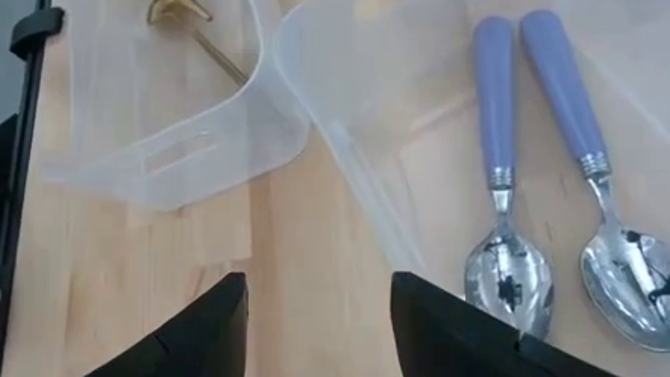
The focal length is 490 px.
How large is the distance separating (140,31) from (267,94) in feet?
0.689

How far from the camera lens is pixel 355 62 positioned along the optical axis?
303 millimetres

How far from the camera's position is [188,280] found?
0.288 metres

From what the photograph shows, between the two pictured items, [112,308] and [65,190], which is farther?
[65,190]

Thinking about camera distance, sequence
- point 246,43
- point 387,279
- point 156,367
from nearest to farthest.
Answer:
point 156,367 → point 387,279 → point 246,43

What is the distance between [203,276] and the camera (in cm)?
28.6

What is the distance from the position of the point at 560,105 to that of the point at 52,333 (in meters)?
0.331

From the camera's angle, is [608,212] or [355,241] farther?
[355,241]

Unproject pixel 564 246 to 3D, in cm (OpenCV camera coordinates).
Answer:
(10.1, 2.6, 22.9)

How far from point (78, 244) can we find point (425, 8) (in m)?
0.277

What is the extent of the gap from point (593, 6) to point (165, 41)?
11.01 inches

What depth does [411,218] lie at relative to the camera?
0.846ft

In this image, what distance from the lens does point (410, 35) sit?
297 millimetres

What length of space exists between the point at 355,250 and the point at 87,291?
18.6 cm

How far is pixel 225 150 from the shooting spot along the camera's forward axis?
25.8 cm

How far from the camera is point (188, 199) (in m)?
0.302

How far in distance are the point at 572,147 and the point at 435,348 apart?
18.1 centimetres

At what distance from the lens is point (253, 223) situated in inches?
11.32

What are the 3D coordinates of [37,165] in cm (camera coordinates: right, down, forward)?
(-23.9, -1.9, 36.9)

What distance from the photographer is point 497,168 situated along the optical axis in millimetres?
239

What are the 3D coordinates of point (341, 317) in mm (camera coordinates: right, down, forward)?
(3, 66, 252)

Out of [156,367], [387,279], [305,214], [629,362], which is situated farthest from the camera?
[305,214]

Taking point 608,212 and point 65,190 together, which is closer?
point 608,212
